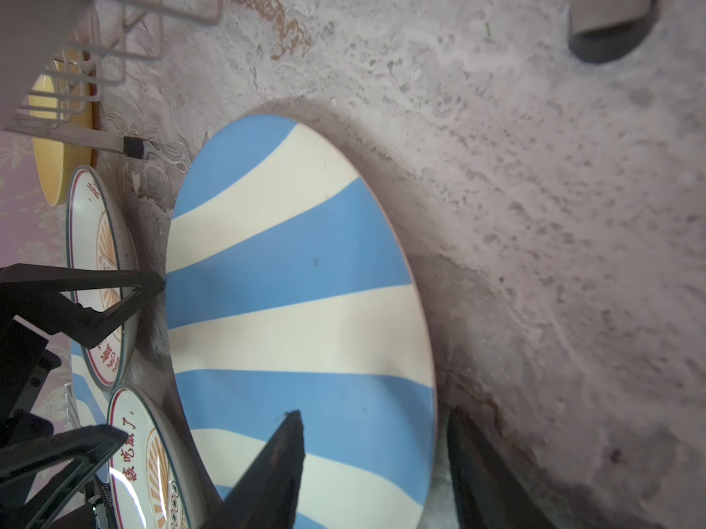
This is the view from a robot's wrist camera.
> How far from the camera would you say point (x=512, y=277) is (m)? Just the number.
0.081
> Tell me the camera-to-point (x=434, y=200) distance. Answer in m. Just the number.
0.094
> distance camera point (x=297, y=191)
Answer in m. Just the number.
0.122
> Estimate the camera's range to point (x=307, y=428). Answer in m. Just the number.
0.132
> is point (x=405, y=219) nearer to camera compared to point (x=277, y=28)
Yes.
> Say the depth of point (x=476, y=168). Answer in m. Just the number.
0.085
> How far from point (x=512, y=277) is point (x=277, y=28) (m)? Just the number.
0.142
